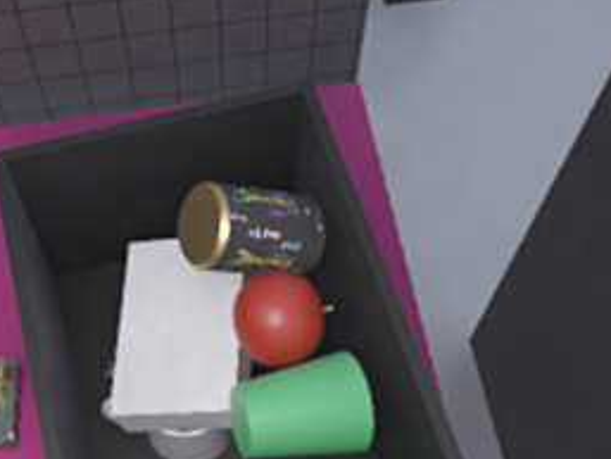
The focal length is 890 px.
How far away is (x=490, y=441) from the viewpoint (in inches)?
71.81

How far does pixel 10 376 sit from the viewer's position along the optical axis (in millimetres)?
869

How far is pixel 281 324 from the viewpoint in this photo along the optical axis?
70.8 cm

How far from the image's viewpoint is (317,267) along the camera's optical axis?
944mm

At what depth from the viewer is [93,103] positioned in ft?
3.71

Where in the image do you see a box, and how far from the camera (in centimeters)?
[177, 343], 76.9 centimeters

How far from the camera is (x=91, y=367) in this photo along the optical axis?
908 mm

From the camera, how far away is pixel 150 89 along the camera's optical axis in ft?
3.71

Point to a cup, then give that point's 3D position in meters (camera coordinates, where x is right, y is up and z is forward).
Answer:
(303, 410), at (-0.003, -0.140, 0.681)

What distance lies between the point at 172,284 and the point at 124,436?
0.600 feet

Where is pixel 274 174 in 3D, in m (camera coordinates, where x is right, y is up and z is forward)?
(-0.034, 0.055, 0.931)

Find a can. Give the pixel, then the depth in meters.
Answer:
[250,229], 0.730 meters

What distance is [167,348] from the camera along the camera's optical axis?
2.521ft

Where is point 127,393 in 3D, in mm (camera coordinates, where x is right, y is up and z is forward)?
(-155, -142, 752)
